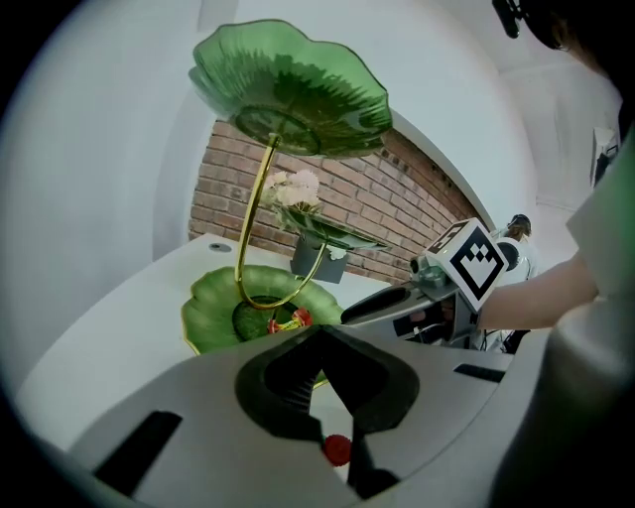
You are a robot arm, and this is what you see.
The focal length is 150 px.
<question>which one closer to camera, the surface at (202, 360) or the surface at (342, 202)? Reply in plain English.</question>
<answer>Of the surface at (342, 202) and the surface at (202, 360), the one nearer the lens is the surface at (202, 360).</answer>
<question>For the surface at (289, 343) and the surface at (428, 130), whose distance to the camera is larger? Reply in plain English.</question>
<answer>Ranking the surface at (289, 343) and the surface at (428, 130) by depth, the farther comes out as the surface at (428, 130).</answer>
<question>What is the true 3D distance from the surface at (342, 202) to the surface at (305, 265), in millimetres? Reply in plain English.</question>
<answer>In the real scene, the surface at (342, 202) and the surface at (305, 265) are separated by 357 millimetres, point to point.</answer>
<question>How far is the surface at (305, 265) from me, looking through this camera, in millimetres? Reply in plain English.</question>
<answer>Relative to the camera, the surface at (305, 265) sits at a depth of 427 millimetres.</answer>
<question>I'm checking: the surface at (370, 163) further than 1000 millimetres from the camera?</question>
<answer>no</answer>
